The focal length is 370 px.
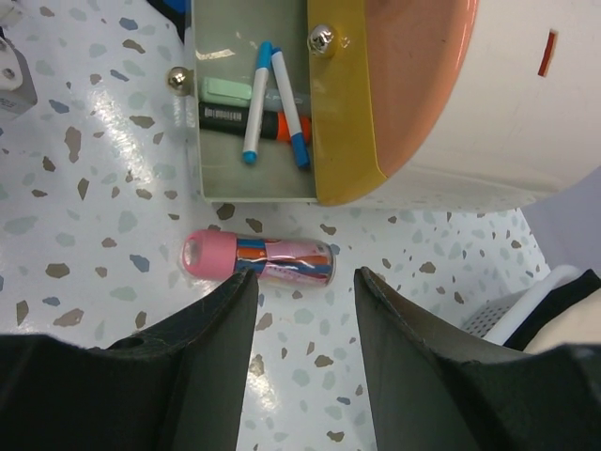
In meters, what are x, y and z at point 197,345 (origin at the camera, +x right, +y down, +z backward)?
(-0.022, 0.023, -0.074)

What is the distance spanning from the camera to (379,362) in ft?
0.329

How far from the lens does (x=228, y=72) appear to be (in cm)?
34.7

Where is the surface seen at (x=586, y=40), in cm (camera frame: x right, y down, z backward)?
(15.3, -10.4, -20.0)

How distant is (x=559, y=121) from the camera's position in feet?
0.721

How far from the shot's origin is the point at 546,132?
22.1 cm

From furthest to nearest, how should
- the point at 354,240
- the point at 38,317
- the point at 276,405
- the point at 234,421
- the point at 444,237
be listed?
1. the point at 444,237
2. the point at 354,240
3. the point at 276,405
4. the point at 38,317
5. the point at 234,421

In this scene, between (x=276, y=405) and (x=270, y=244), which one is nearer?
(x=270, y=244)

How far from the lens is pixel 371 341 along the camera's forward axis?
112mm

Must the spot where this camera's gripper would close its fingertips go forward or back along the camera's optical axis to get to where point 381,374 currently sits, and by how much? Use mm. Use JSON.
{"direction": "back", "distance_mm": 52}

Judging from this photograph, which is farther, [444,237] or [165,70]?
[444,237]

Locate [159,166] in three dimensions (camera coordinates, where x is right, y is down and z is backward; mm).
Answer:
(-136, -59, -336)

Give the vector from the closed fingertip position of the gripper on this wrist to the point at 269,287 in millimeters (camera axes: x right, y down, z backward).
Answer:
(-36, 37, -213)

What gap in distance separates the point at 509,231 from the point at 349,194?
0.366 m

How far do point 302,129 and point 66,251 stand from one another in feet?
0.748

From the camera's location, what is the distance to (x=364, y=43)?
0.753ft

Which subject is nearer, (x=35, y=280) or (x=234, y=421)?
(x=234, y=421)

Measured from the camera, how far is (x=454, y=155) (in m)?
0.210

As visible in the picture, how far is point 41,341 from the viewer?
36mm

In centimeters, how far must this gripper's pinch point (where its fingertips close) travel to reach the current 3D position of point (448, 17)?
13.6

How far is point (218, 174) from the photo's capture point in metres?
0.323

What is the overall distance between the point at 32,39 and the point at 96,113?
7.6 cm

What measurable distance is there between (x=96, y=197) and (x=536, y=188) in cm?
35.7

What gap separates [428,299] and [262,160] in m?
0.254

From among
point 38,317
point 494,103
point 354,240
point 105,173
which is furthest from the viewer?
point 354,240

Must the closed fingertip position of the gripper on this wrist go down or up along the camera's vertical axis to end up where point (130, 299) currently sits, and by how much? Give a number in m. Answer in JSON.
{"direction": "down", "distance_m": 0.040}

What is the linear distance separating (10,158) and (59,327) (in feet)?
0.459
